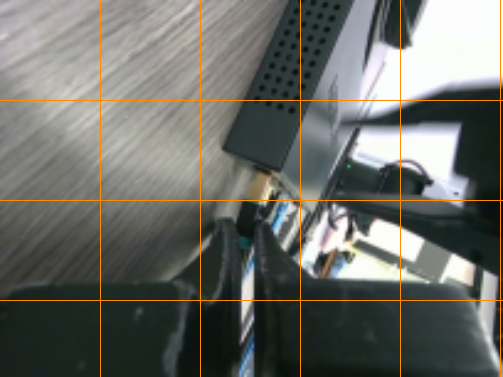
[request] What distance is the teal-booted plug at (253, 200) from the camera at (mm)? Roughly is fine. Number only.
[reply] 143
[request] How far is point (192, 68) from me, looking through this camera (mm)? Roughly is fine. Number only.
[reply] 90
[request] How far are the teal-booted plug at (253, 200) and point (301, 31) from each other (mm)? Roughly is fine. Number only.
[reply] 72
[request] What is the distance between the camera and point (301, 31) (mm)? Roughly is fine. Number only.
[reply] 126
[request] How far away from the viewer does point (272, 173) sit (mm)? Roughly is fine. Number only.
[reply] 134
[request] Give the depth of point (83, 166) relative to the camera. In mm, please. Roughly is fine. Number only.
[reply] 68
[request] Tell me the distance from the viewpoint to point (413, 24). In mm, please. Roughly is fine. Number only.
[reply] 414
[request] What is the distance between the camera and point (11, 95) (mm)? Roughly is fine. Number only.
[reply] 51
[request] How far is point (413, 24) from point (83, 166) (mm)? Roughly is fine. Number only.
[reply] 474
